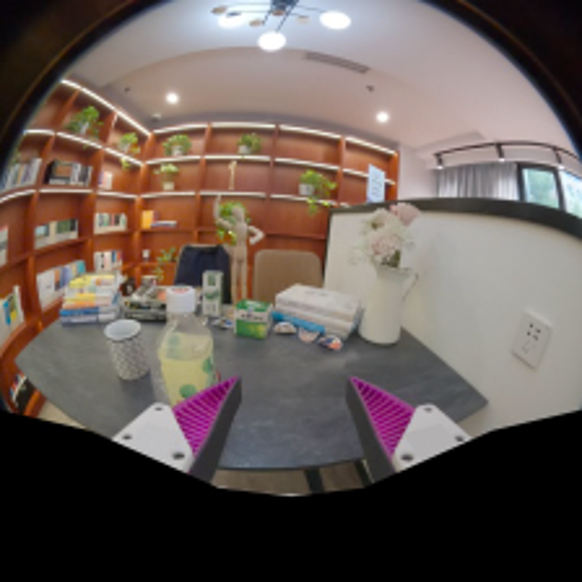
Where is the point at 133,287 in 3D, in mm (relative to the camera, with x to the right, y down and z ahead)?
(-2013, -33, 2366)

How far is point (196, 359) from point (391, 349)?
1.680ft

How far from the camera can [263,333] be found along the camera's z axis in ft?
1.846

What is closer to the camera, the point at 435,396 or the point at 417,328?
the point at 435,396

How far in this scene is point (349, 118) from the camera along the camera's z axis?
6.447ft

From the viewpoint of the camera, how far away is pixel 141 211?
2180mm

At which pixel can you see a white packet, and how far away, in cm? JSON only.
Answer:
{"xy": [318, 310], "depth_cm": 62.4}

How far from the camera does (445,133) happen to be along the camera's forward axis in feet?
5.296

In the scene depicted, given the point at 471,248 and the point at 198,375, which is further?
the point at 471,248

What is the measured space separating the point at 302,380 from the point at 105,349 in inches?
18.41

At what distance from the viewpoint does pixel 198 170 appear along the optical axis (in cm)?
210.8

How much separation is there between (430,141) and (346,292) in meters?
2.466

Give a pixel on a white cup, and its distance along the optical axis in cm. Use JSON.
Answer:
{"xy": [126, 346], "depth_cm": 30.7}

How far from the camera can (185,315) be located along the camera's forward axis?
214 mm

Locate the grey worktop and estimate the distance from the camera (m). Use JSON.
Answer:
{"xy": [292, 396], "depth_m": 0.373}

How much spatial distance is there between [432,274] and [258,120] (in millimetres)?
2536

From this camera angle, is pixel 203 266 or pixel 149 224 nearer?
pixel 203 266

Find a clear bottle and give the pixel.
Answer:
[188,359]

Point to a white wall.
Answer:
[494, 300]

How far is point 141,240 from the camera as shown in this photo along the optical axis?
234.5 centimetres

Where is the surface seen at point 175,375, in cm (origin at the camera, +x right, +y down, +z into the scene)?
(-12.5, 9.2, 20.7)

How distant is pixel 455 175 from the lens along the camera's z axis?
1.966 metres
